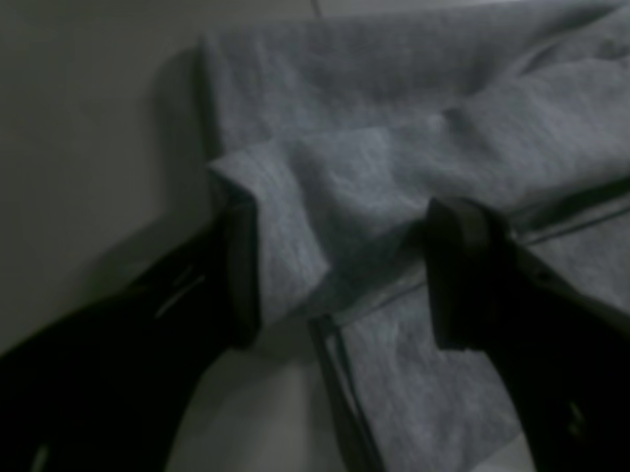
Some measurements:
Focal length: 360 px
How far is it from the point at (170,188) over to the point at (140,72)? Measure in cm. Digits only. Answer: 4.6
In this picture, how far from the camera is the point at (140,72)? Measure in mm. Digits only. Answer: 144
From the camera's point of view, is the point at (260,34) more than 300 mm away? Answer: No.
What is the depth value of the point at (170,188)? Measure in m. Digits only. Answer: 0.142
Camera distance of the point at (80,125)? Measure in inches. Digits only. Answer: 5.5
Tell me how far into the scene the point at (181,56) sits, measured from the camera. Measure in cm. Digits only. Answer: 14.7
